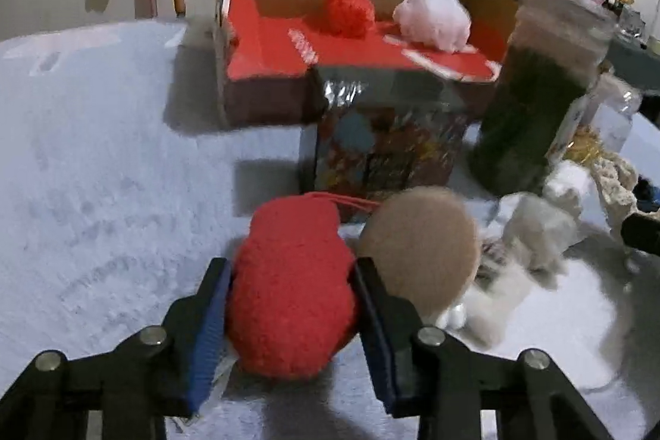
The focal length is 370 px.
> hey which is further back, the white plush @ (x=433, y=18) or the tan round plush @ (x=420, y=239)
The white plush
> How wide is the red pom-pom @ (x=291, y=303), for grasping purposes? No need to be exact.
3 cm
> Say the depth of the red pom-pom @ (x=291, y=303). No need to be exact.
10 cm
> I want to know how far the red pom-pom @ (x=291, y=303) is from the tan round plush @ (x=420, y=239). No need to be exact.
6 cm
